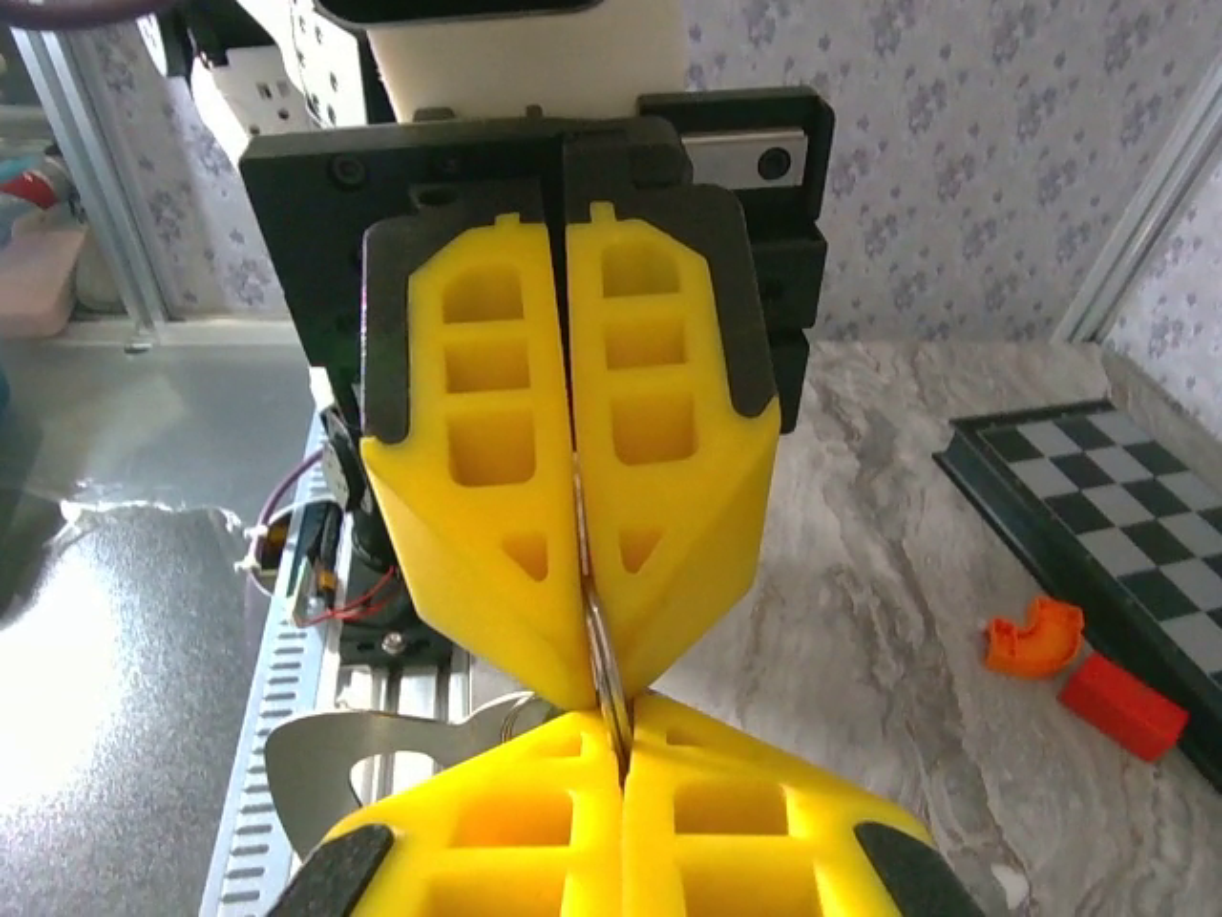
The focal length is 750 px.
Q: Grasp planning: width of the small red block?
A: Around 39 millimetres across.
